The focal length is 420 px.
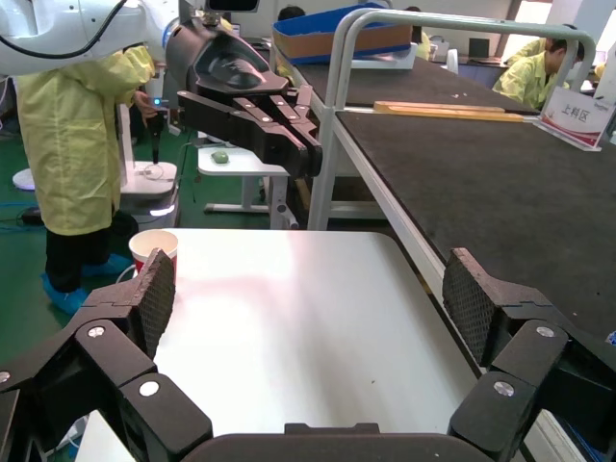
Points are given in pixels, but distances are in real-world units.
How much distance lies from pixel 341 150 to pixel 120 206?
4.792 ft

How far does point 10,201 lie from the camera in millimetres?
2547

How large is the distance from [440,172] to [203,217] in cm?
200.2

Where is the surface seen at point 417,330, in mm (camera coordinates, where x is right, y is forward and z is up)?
(186, 734, -172)

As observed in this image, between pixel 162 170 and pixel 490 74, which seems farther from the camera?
pixel 490 74

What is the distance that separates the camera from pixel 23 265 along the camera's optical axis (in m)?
2.043

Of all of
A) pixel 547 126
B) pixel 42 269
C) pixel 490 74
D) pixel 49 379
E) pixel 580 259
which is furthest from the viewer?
pixel 490 74

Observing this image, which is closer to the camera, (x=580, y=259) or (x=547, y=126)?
(x=580, y=259)

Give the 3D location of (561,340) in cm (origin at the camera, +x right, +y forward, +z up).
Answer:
(5.8, 9.9, -2.5)

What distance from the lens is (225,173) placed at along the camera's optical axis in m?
1.352

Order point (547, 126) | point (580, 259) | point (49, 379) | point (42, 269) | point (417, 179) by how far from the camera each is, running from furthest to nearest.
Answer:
point (42, 269), point (547, 126), point (417, 179), point (580, 259), point (49, 379)

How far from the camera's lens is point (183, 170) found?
3.117 meters

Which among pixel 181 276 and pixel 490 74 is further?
pixel 490 74

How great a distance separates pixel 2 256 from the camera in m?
2.086

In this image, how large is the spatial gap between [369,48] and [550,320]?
1703 mm

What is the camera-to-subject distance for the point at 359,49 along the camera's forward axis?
1.637m

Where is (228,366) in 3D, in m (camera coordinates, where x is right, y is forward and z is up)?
(-0.121, 0.628, -0.205)

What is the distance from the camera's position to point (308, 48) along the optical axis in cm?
162.6

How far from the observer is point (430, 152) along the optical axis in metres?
0.885

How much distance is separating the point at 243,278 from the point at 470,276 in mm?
705

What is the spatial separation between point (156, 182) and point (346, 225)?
131.8 centimetres

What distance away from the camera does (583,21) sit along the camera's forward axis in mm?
4146

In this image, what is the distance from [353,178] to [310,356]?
0.771 metres
